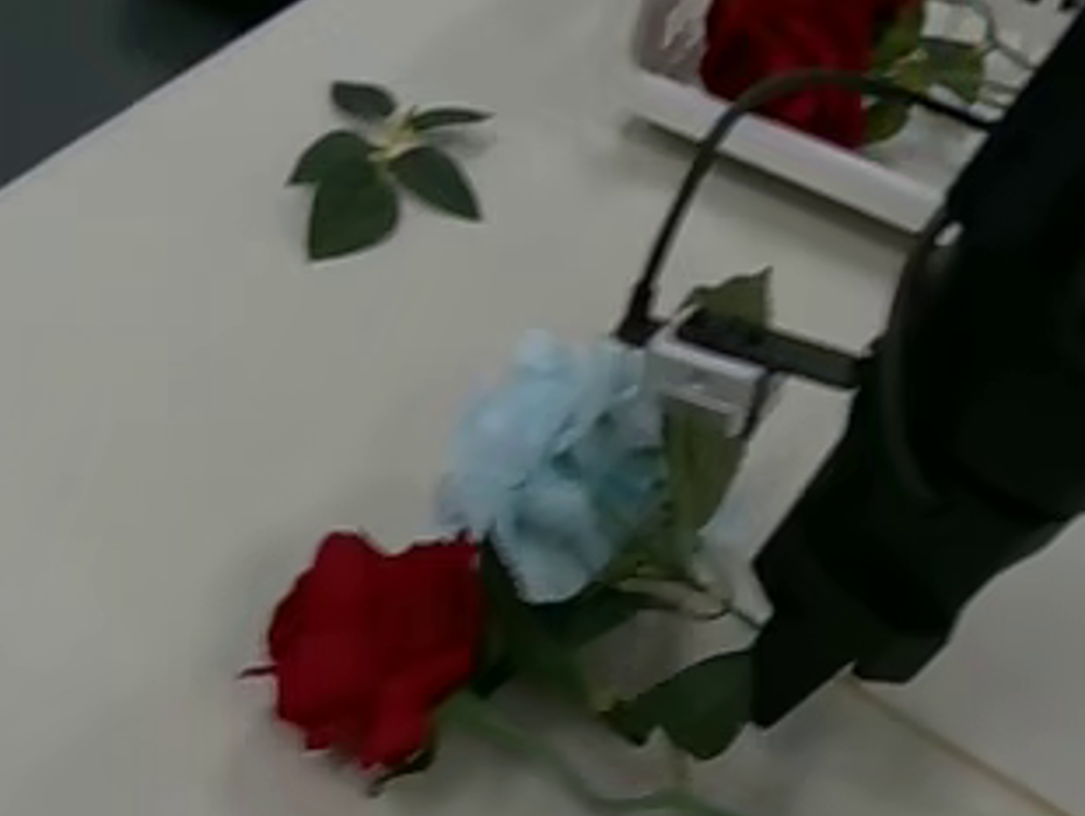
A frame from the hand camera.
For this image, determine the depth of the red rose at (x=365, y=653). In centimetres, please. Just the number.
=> 42.1
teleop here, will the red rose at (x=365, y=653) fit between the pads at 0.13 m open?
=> yes
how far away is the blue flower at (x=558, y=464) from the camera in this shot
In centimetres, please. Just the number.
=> 45.7
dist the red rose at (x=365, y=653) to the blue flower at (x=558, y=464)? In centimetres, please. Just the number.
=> 9.3
